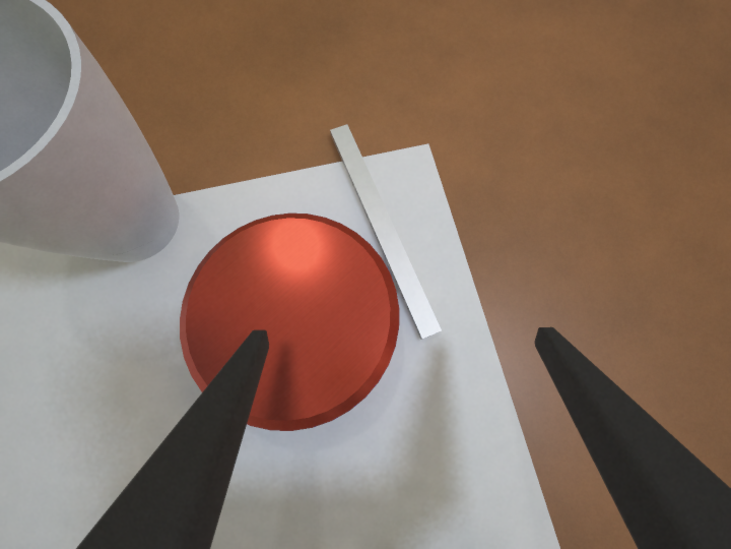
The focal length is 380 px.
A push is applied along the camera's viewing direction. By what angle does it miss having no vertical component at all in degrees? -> 75 deg
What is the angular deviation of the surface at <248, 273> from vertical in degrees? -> 90 deg
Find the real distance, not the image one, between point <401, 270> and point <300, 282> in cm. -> 5.5 centimetres
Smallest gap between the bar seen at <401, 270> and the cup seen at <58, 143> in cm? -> 8.3 centimetres
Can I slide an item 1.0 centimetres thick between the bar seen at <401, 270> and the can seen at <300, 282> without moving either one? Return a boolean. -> False
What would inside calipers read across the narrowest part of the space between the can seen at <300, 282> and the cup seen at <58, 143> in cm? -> 2.8 centimetres
